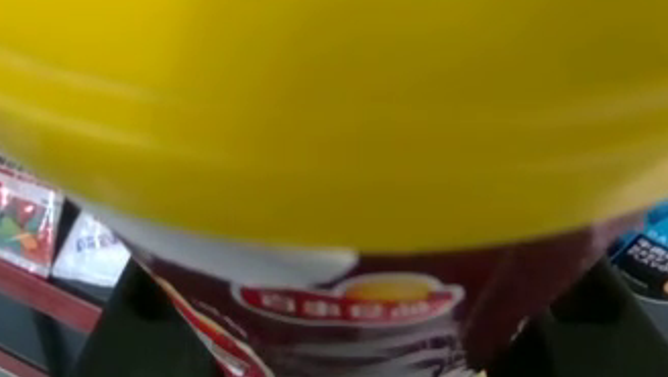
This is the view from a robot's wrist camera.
camera range to the point at column 658, row 278 - 282 mm
camera range to the point at column 11, row 245 - 706 mm
camera range to the point at column 37, row 365 - 1043 mm
camera range to the point at column 1, row 227 - 710 mm
spatial distance the point at column 1, row 227 to the point at column 658, row 278 - 652 mm
